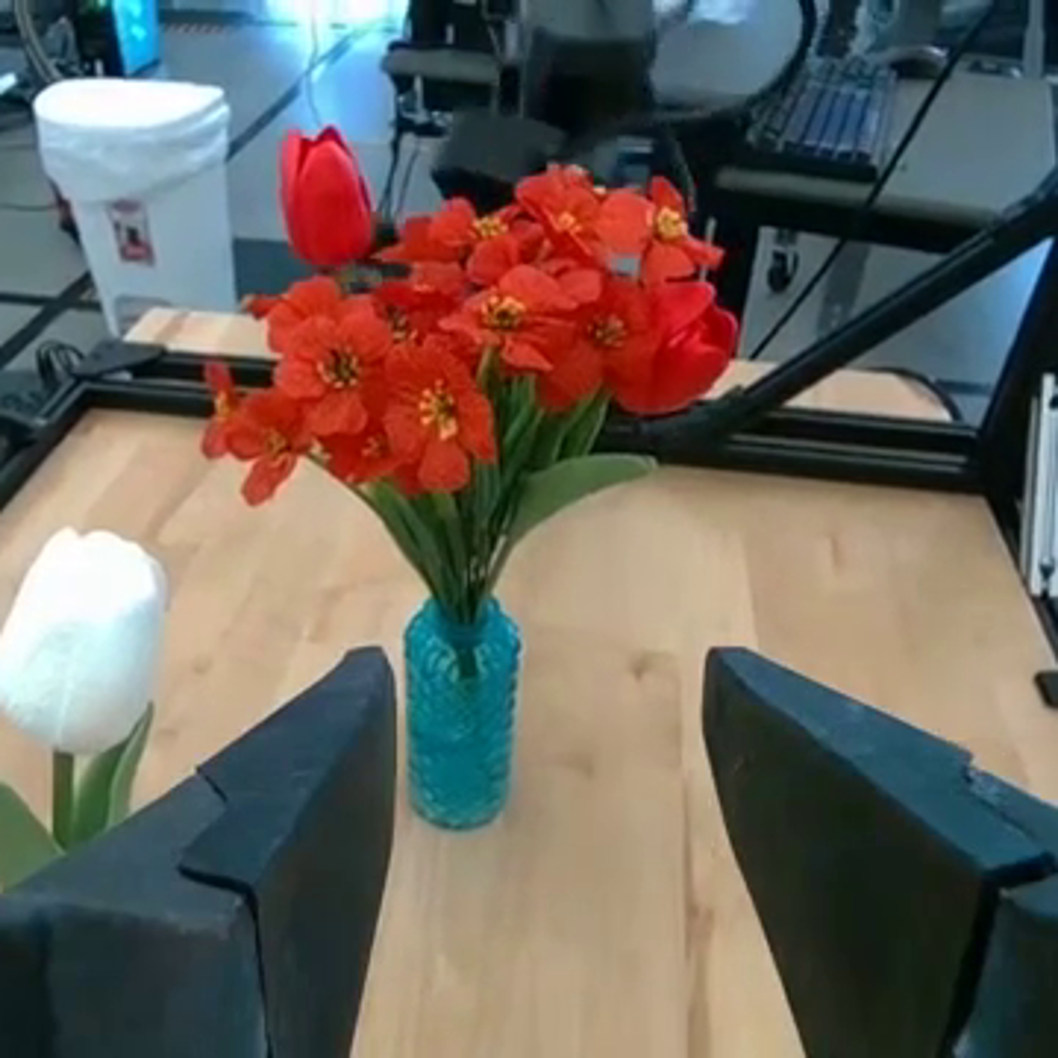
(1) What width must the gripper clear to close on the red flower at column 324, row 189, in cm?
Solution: In reality, the red flower at column 324, row 189 is 2.8 cm wide.
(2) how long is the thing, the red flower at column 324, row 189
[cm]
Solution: At full length, the red flower at column 324, row 189 measures close to 4.2 cm.
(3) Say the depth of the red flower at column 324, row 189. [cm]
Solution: From the lens, the red flower at column 324, row 189 is about 32.3 cm away.
